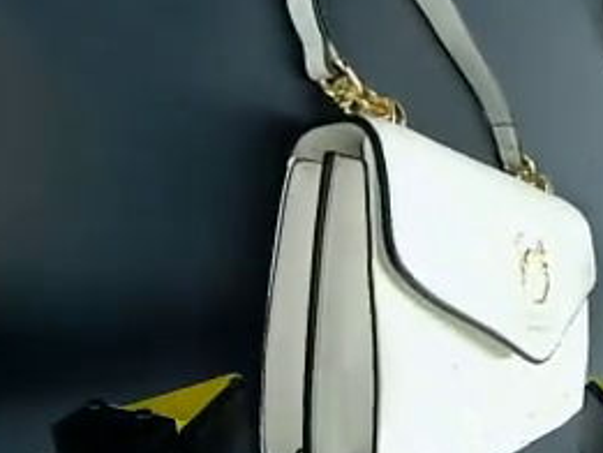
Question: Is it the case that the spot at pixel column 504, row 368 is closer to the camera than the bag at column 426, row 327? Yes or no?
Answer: No.

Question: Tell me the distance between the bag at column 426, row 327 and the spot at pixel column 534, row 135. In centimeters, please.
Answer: Approx. 24.1 cm.

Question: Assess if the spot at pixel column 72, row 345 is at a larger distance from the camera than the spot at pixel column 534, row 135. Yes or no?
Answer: No.

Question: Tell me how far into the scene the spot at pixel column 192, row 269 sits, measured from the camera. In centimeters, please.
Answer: Approx. 16.9 cm.

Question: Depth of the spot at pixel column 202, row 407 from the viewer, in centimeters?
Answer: Approx. 9.8 cm.

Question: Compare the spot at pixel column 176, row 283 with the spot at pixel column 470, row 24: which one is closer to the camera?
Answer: The spot at pixel column 176, row 283.

